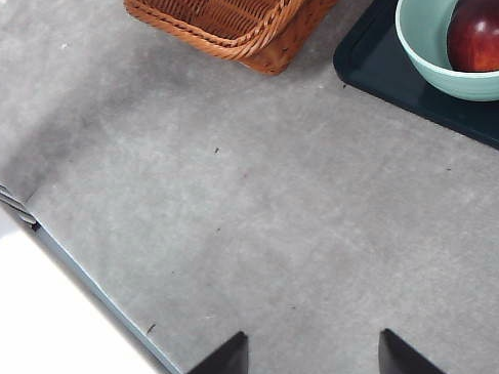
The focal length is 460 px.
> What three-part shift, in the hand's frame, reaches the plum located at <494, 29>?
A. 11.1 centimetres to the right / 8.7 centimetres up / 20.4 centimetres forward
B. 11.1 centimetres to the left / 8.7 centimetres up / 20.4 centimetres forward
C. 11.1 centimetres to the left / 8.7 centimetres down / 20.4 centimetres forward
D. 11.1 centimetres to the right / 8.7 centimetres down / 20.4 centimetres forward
A
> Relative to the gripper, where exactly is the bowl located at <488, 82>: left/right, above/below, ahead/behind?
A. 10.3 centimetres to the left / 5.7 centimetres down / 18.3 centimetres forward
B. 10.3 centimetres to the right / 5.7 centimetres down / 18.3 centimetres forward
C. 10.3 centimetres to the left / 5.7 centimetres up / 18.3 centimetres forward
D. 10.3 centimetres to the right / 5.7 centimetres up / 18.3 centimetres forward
D
